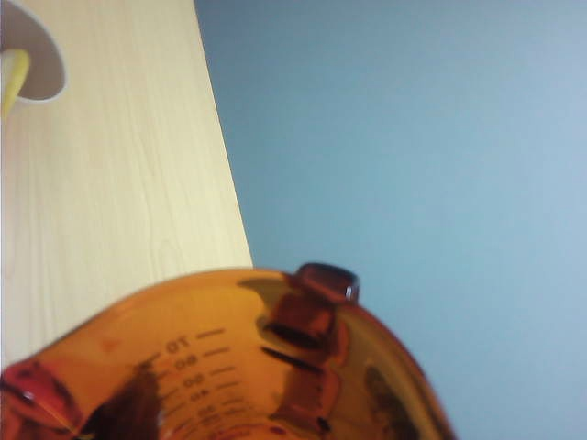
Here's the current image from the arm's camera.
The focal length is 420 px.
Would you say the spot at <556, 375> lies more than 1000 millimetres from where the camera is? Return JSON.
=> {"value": false}
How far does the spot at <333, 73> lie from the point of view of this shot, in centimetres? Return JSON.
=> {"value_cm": 62.4}
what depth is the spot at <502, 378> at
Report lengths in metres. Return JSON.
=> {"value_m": 0.521}
